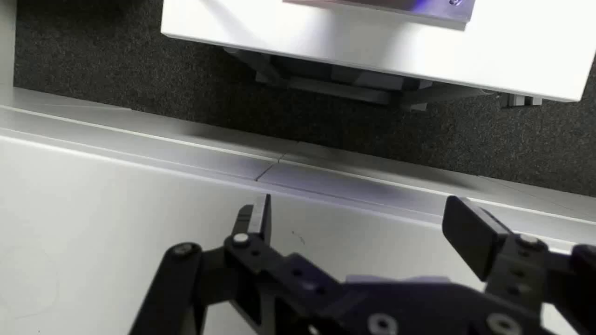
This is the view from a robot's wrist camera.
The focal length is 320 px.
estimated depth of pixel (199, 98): 51 inches
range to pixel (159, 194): 14 inches
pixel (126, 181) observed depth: 14 inches
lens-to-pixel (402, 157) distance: 49 inches
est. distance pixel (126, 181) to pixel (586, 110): 60 inches
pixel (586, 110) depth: 46 inches
